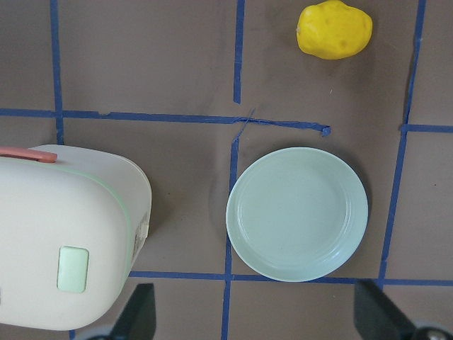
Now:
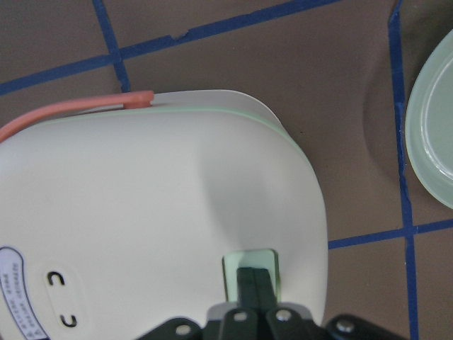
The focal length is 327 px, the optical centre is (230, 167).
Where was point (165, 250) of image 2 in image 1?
[33, 240]
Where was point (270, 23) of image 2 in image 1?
[162, 123]
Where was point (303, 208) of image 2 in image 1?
[109, 236]
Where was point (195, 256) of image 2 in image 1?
[48, 246]
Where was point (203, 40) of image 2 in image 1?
[118, 120]
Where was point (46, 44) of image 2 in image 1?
[14, 93]
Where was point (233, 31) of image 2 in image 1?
[138, 121]
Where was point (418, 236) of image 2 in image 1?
[233, 282]
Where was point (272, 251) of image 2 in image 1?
[86, 251]
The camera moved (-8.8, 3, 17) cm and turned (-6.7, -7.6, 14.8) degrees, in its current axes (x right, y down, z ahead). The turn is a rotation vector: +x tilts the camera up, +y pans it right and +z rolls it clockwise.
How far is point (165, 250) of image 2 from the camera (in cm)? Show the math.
In image 1: (33, 240)
Lens distortion: small
Corrected for the turn = (33, 240) rotated by (6.7, 7.6, -14.8) degrees = (109, 236)
Shift in x = 109 - 165 = -56 px
Pixels from centre = 109 - 230 = -121 px
Depth = (focal length × move right - pixels from centre × move ahead) / shift = (327 × (-8.8) - (-121) × 17) / (-56) = (-2877.6 - (-2057)) / (-56) = -820.6 / (-56) = 14.7 cm
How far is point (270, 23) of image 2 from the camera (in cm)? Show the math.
In image 1: (162, 123)
Lens distortion: small
Corrected for the turn = (162, 123) rotated by (6.7, 7.6, -14.8) degrees = (191, 98)
Shift in x = 191 - 270 = -79 px
Pixels from centre = 191 - 230 = -39 px
Depth = (focal length × move right - pixels from centre × move ahead) / shift = (327 × (-8.8) - (-39) × 17) / (-79) = (-2877.6 - (-663)) / (-79) = -2214.6 / (-79) = 28.0 cm
